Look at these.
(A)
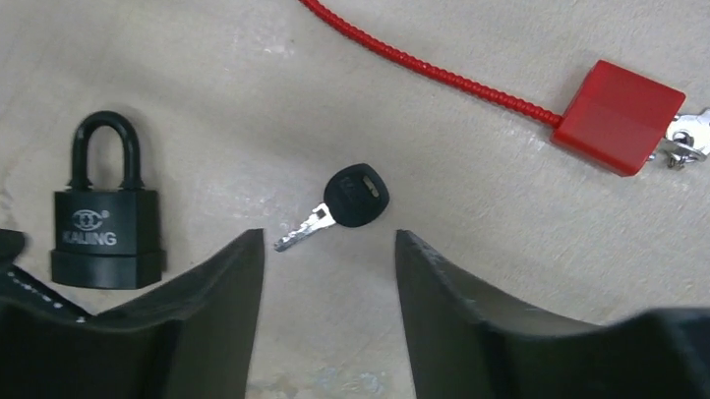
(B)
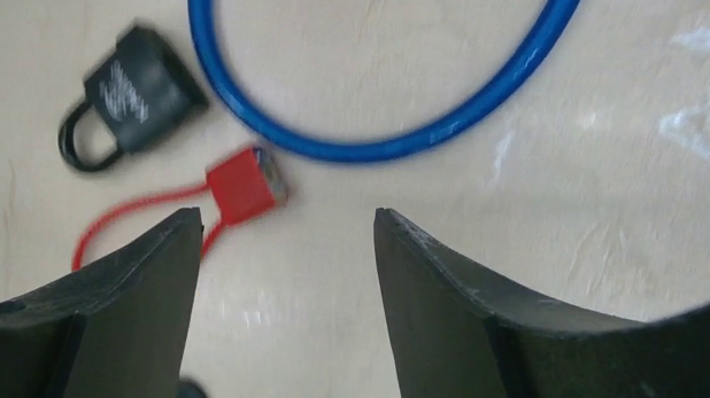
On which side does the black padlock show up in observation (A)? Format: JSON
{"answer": "left"}
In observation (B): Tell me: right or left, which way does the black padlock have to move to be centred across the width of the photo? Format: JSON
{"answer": "right"}
